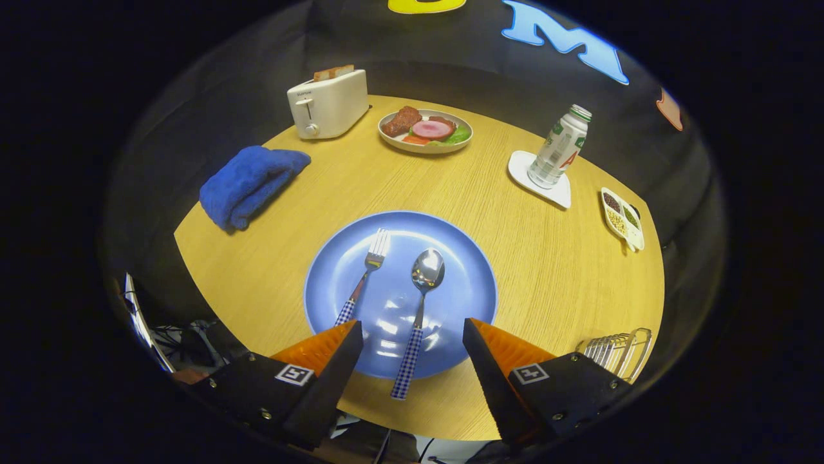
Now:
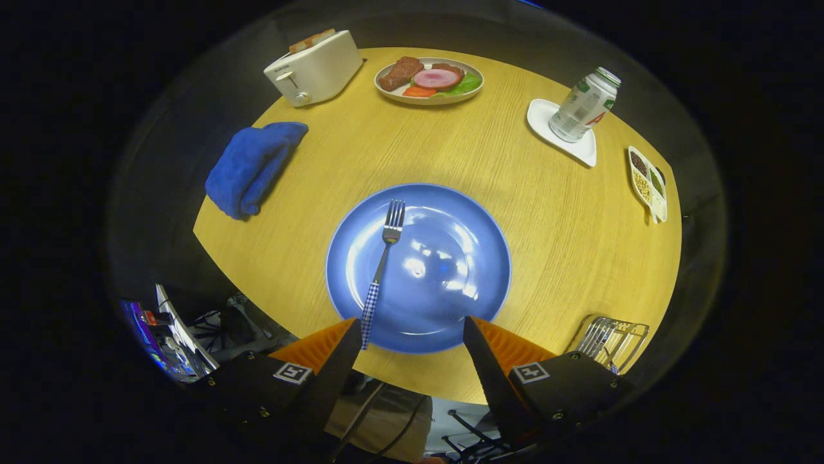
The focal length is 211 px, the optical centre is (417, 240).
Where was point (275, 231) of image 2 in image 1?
[260, 249]
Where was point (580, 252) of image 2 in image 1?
[564, 284]
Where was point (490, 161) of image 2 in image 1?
[474, 204]
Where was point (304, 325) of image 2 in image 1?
[273, 346]
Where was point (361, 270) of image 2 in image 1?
[341, 293]
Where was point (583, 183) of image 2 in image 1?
[560, 224]
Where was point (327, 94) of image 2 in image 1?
[334, 132]
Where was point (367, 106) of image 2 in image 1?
[368, 149]
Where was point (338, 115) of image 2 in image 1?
[340, 153]
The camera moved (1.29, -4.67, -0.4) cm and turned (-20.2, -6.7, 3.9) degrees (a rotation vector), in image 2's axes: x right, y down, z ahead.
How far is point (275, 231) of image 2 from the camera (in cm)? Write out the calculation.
Same point in image 1: (260, 249)
Lens distortion: too large to triangulate
Estimated depth ≈ 27.0 cm
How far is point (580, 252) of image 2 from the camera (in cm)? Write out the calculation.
Same point in image 1: (564, 284)
Lens distortion: too large to triangulate
Estimated depth ≈ 22.7 cm
